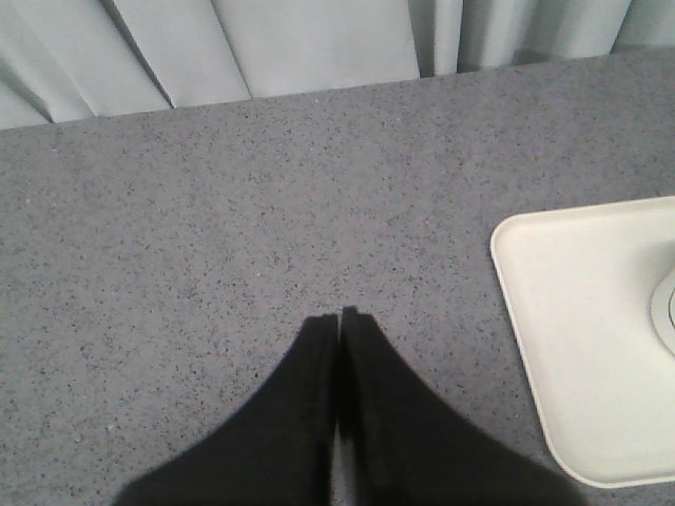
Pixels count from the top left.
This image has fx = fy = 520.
depth order pixel (398, 210) vs pixel (499, 392) - farther ... pixel (398, 210)
closer to viewer pixel (149, 241) vs pixel (529, 331) ... pixel (529, 331)
pixel (127, 152) range from camera ... 55.8 centimetres
pixel (25, 222) distance from lens ... 51.9 centimetres
depth at pixel (484, 388) ... 39.8 centimetres
pixel (529, 331) / pixel (484, 388) distance ... 6.0 centimetres
